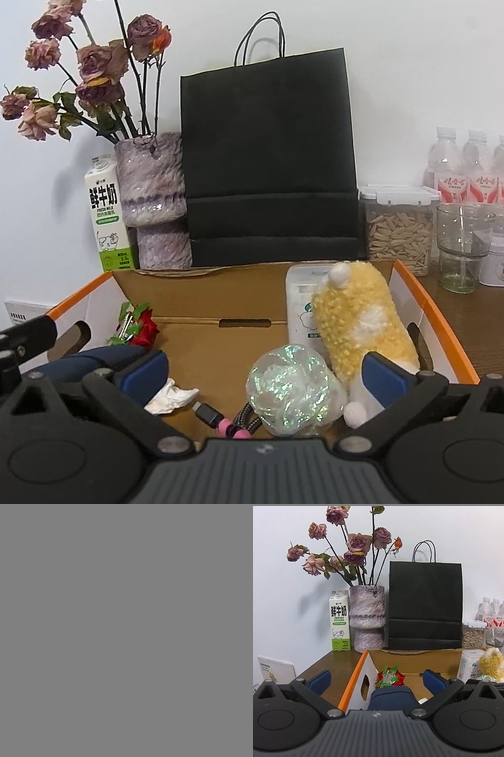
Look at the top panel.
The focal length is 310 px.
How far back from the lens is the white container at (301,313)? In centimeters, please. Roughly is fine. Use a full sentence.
In camera coordinates, the white container at (301,313) has a depth of 24 centimeters.
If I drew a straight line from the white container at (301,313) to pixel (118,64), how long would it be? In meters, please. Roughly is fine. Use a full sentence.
distance from the white container at (301,313) to pixel (118,64) is roughly 0.42 meters
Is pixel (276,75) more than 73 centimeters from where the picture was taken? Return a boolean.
false
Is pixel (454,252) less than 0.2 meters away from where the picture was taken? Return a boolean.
false
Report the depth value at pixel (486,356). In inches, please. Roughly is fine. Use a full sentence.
From the lens, pixel (486,356) is about 9 inches away.
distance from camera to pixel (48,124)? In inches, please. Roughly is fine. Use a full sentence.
In this image, the depth of pixel (48,124) is roughly 16 inches.
